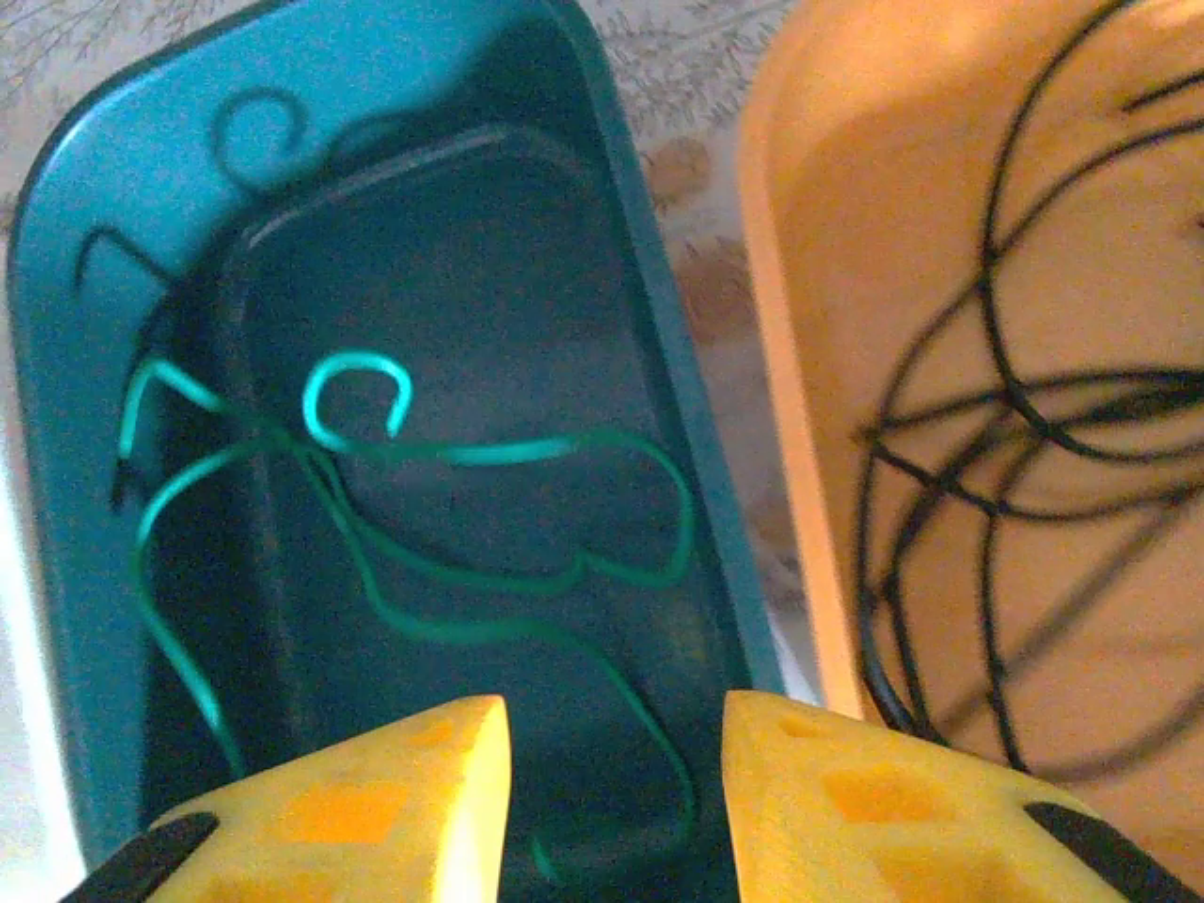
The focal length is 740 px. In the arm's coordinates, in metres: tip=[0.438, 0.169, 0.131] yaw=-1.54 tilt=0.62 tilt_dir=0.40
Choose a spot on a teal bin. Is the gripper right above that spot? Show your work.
Teal bin: at (403, 179)
Where the gripper would land: (712, 633)
Offset right in the image: about -0.091 m
Offset up in the image: about 0.139 m
Image right, in the arm's axes = (cos(yaw), sin(yaw)) = (cos(-1.54), sin(-1.54)) = (0.031, -1.000)
Image up, in the arm's axes = (-sin(yaw), cos(yaw)) = (1.000, 0.031)
Move = offset right * image right + offset up * image up = -0.091 * (0.031, -1.000) + 0.139 * (1.000, 0.031) = (0.136, 0.095) m
New position = tip + move = (0.438, 0.169) + (0.136, 0.095) = (0.574, 0.264) m
Distance to move = sqrt(0.136^2 + 0.095^2) = 0.166 m
Lined up (within 0.02 m)? 0.166 >= 0.02, so no
